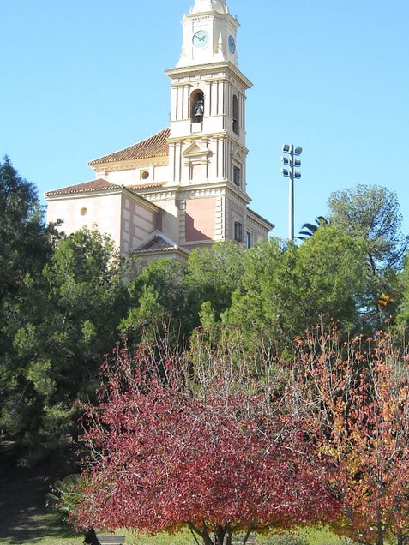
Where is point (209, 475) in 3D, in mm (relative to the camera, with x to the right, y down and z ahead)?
(83, 3241, 14180)

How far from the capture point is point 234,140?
56381 millimetres

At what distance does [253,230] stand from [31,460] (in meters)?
30.3

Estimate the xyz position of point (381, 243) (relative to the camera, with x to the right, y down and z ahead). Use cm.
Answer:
(941, -152, 4688)

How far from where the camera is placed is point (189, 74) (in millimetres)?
57062

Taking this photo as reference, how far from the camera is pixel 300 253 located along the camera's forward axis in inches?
1255

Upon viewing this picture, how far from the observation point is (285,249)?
1268 inches

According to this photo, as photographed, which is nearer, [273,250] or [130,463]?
[130,463]

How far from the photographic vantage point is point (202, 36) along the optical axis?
57844 mm

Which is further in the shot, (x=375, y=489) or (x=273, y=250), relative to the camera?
(x=273, y=250)

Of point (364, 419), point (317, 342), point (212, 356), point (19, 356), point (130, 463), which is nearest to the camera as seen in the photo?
point (130, 463)

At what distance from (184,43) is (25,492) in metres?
34.3

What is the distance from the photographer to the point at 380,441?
16750 mm

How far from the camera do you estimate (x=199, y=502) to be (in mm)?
14134

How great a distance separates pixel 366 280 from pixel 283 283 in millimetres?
4594

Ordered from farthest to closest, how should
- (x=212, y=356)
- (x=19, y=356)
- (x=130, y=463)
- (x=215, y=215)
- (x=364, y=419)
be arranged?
1. (x=215, y=215)
2. (x=19, y=356)
3. (x=364, y=419)
4. (x=212, y=356)
5. (x=130, y=463)

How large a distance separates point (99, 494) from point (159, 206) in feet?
133

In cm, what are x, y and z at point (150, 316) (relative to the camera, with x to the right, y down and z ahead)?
(-199, 163, 3295)

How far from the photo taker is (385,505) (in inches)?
625

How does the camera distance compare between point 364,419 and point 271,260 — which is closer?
point 364,419

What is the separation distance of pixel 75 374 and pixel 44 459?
16.6ft

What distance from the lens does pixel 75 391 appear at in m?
33.9

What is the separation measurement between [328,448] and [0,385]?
1864 cm
